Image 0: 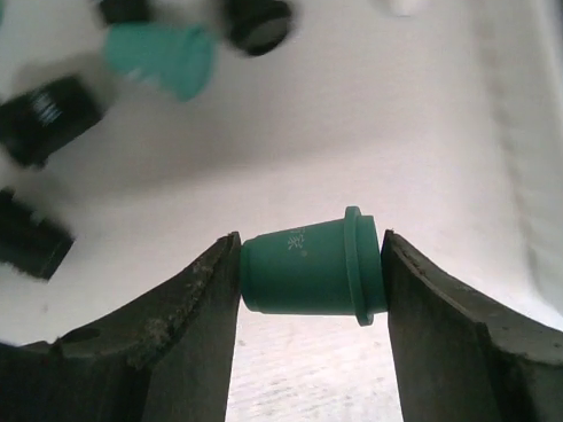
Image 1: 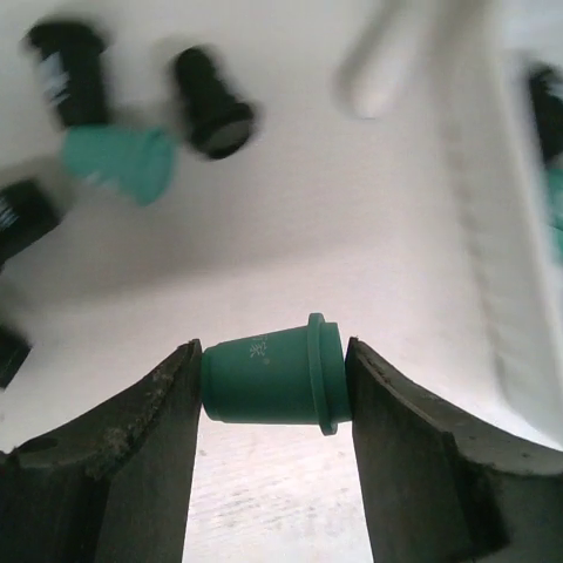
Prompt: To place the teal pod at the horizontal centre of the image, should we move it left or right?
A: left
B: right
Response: B

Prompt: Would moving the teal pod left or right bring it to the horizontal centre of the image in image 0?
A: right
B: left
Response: A

